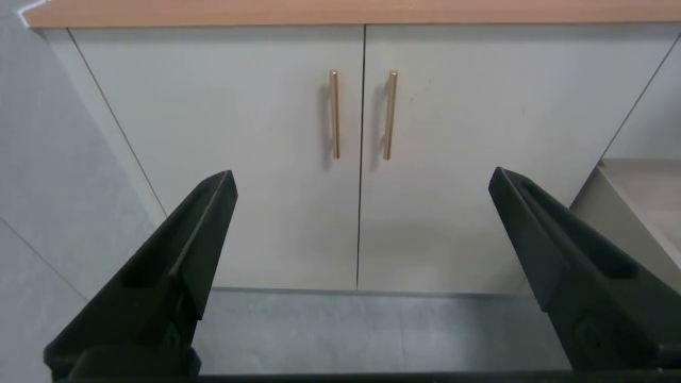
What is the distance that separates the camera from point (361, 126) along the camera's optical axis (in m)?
0.54

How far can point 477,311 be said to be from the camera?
37.47 inches

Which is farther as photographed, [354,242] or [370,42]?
[354,242]

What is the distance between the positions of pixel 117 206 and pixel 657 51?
33.17 inches

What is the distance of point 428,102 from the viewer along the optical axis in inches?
19.76

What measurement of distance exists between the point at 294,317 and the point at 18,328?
0.60 metres

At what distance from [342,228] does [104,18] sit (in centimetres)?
50.3

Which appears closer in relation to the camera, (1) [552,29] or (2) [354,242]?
(1) [552,29]

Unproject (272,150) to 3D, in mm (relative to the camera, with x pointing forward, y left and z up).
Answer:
(578, 109, 75)

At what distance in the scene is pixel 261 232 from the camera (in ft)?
2.40

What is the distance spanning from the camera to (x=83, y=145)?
0.54 metres

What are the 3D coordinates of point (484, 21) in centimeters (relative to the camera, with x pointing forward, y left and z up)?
(41.0, -17.3, 20.6)

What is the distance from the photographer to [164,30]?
44.6 centimetres

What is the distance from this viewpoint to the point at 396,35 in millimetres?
436

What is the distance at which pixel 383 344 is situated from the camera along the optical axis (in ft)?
2.94

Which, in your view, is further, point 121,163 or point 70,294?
point 121,163

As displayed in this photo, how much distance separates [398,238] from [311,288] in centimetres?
28.9

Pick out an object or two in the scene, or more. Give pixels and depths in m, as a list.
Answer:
- cabinet doors [266,202]: 0.668 m
